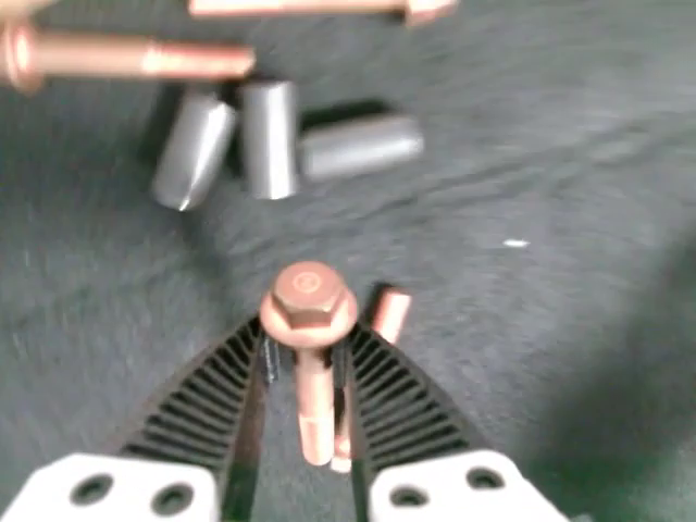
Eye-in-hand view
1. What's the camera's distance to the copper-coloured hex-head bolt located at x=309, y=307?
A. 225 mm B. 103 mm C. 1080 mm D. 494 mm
B.
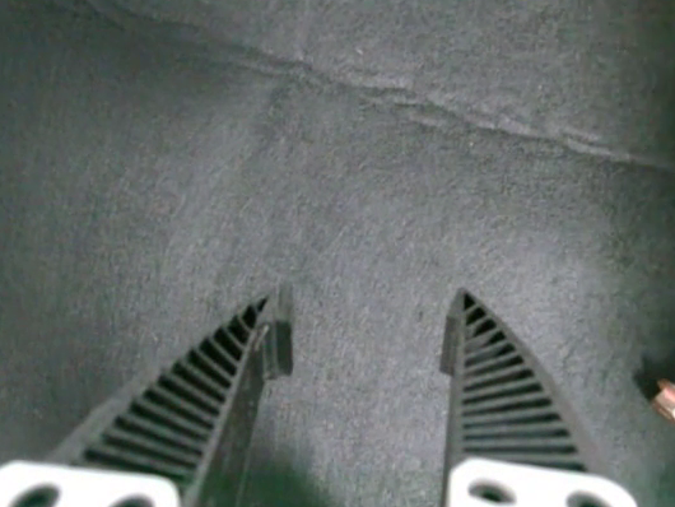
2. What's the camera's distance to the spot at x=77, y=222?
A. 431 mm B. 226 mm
B.
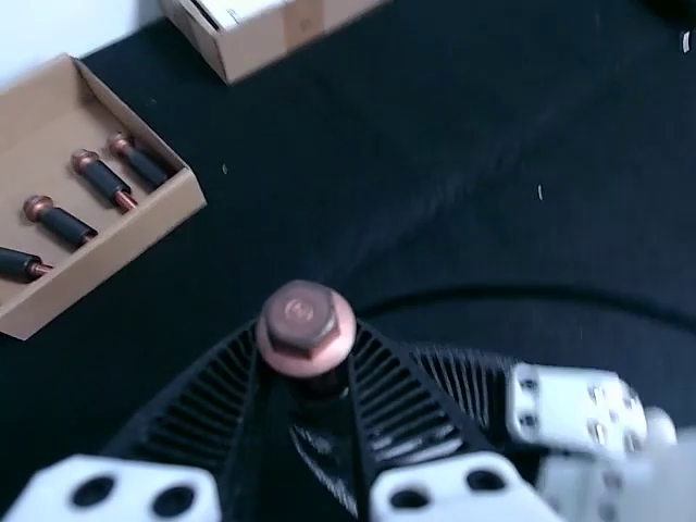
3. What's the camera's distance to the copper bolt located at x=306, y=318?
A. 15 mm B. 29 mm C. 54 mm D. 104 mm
D.
